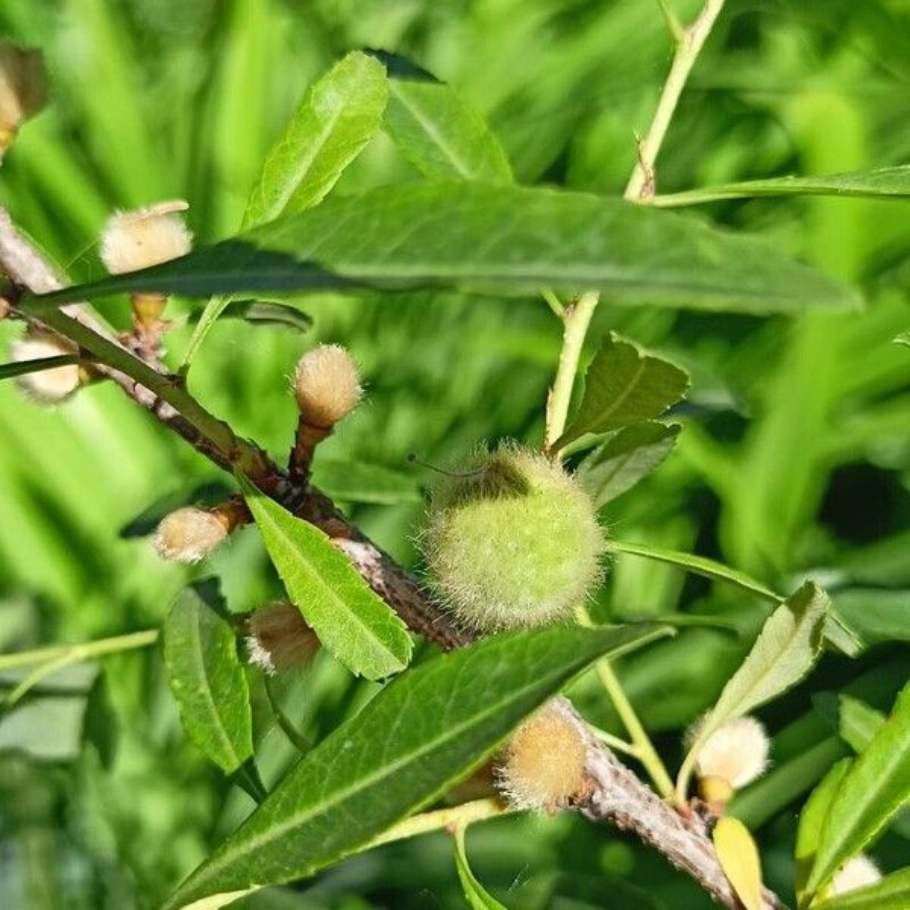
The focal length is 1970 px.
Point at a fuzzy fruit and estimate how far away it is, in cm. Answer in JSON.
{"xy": [513, 542], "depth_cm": 15.7}
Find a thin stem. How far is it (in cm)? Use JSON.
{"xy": [567, 367], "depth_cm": 16.6}
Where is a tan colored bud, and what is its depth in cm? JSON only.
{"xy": [543, 762], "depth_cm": 15.4}
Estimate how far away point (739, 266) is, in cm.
11.0
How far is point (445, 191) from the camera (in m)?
0.120
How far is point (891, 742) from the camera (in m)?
0.164
